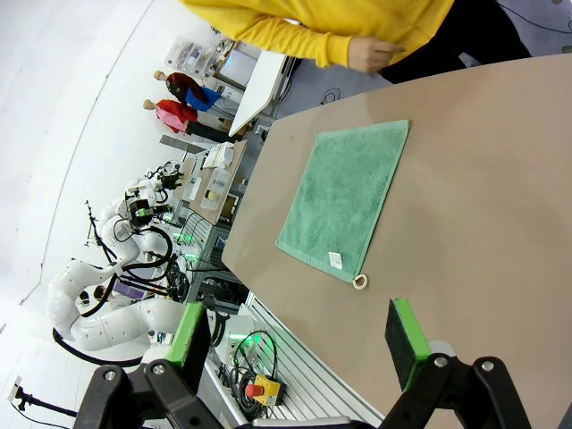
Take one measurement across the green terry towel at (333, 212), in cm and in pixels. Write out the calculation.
Real span ≈ 33.6 cm
Opposite edges: (315, 266), (363, 127)
Apparent span = √((363 − 315)² + (266 − 127)²) = 147 px
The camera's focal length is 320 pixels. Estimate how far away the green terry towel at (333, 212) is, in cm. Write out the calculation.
Distance from the camera = focal length × real span ÷ apparent span = 320 × 33.6 ÷ 147 = 73.1 cm
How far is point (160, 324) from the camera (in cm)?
92.5
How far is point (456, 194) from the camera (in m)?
0.45
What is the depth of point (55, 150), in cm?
370.8
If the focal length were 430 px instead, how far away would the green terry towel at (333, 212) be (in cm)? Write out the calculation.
Distance from the camera = focal length × real span ÷ apparent span = 430 × 33.6 ÷ 147 = 98.3 cm
